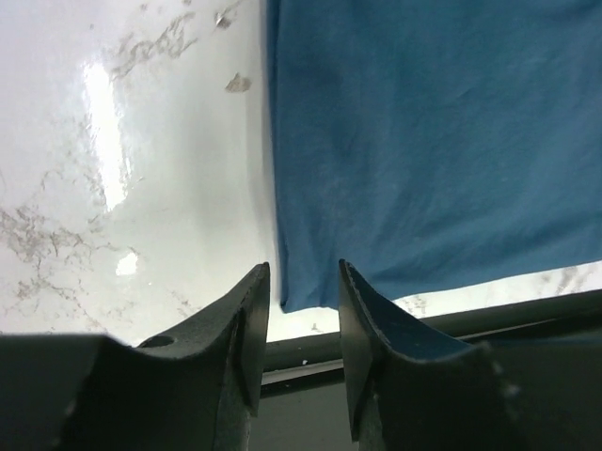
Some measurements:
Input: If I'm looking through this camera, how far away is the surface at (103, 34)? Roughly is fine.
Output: I'd estimate 14cm.
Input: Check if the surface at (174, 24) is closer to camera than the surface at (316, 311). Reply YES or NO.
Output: YES
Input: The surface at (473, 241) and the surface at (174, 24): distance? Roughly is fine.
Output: About 19cm.
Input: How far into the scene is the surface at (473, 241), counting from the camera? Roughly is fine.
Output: Somewhere near 22cm.
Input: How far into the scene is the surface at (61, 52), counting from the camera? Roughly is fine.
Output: That's 14cm.
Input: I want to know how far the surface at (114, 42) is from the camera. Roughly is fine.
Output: Maybe 14cm.
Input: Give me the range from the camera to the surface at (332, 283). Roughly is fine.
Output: Roughly 20cm from the viewpoint.
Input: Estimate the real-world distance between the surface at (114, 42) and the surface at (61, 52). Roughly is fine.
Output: It's about 2cm.
